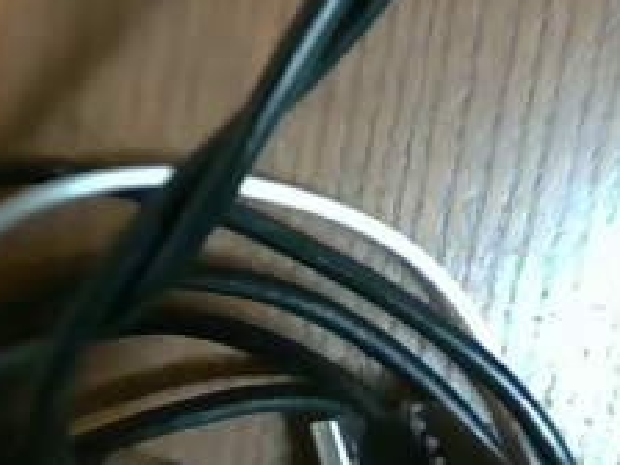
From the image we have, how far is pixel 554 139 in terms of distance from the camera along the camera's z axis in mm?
161

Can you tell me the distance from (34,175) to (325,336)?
0.057m

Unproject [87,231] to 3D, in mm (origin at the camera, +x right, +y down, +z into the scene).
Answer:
(-39, 0, 153)

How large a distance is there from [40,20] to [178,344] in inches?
2.39

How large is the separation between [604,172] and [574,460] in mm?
49

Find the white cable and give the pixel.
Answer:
[48,192]

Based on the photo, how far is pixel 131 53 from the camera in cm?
15.1

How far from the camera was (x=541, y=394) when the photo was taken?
0.165 meters

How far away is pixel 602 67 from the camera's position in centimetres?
16.1

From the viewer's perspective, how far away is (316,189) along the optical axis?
15.7 cm

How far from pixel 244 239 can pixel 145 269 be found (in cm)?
2.3

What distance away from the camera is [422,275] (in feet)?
0.526

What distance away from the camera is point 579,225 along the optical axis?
0.163m

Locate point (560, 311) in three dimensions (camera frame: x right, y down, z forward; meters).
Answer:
(0.043, 0.013, 0.164)

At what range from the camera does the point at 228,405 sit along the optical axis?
154mm
